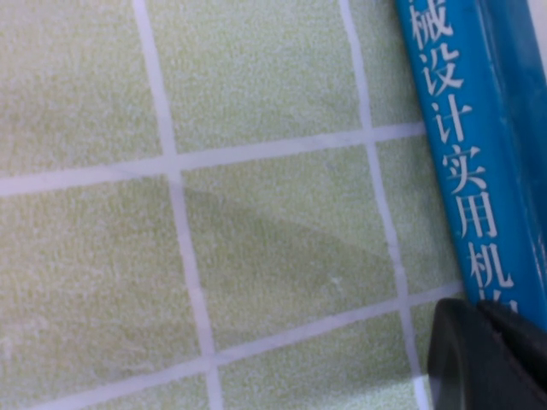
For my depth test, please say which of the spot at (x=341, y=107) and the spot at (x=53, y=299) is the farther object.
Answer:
The spot at (x=341, y=107)
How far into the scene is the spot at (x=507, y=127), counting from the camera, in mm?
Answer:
102 mm
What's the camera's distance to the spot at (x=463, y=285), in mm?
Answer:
126 mm
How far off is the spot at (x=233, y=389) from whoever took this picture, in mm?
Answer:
104 mm
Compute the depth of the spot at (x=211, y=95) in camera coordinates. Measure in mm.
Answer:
106 mm
